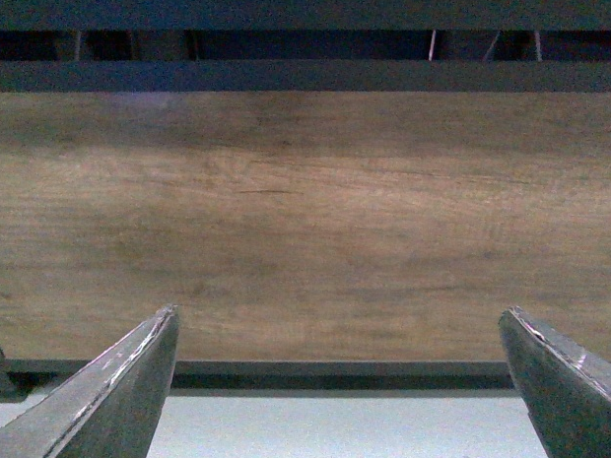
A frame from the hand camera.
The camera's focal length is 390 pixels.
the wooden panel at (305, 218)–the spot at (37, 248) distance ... 0.33 meters.
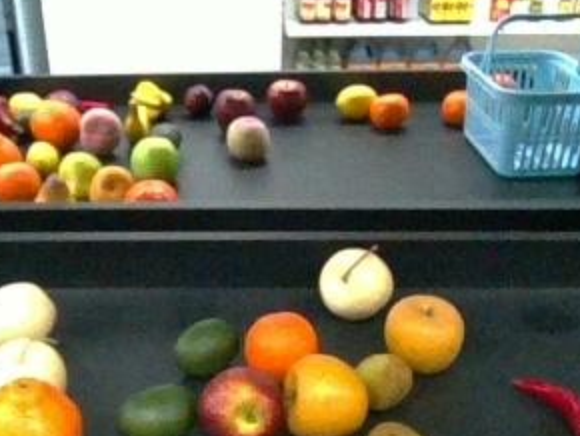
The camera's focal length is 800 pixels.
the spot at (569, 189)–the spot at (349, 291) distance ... 0.63 meters.
